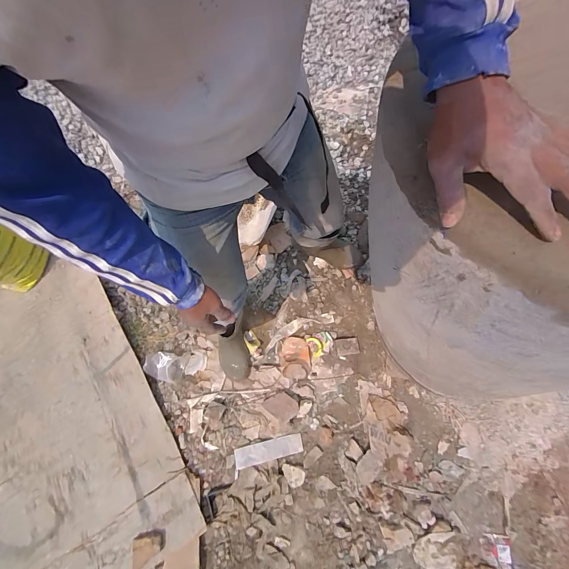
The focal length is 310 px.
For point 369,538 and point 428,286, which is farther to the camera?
point 369,538

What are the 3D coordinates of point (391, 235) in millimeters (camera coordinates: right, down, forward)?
(155, -71, 447)

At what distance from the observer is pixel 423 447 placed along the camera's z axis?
1053mm

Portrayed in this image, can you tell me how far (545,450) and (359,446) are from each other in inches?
23.84

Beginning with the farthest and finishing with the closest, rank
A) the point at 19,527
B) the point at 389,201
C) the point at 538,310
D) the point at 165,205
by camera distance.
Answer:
1. the point at 19,527
2. the point at 165,205
3. the point at 389,201
4. the point at 538,310

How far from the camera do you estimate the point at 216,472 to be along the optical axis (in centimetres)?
102.1

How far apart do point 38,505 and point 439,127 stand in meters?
1.389

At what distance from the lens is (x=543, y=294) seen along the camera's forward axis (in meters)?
0.287

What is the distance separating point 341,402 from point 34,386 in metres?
1.076

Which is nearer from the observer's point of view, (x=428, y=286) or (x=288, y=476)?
(x=428, y=286)

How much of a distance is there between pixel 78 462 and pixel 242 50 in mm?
1238

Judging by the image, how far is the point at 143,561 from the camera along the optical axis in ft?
2.956

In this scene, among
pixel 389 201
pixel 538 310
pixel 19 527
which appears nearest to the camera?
pixel 538 310

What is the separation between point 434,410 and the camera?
1088mm

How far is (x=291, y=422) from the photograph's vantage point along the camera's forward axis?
1.076m

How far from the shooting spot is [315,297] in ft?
3.989

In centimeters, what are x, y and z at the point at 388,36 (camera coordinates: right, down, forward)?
(50.9, -121.7, 151.4)

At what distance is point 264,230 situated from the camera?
125.8cm

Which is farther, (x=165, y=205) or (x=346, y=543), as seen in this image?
(x=346, y=543)

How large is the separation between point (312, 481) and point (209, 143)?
106.4 cm

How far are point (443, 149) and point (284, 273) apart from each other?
987mm

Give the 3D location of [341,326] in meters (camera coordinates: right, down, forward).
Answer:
(0.221, 0.162, 1.193)

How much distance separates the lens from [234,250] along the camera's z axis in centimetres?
68.4
